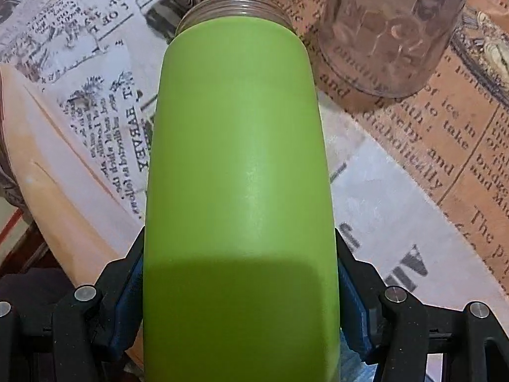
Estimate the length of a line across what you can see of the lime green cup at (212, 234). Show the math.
True size ≈ 5.5 cm
Edges: (145, 234), (334, 234)
Apparent size = 334 − 145 = 189 px
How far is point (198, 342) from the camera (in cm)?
6.5
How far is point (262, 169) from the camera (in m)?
0.080
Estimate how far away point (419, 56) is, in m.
0.121
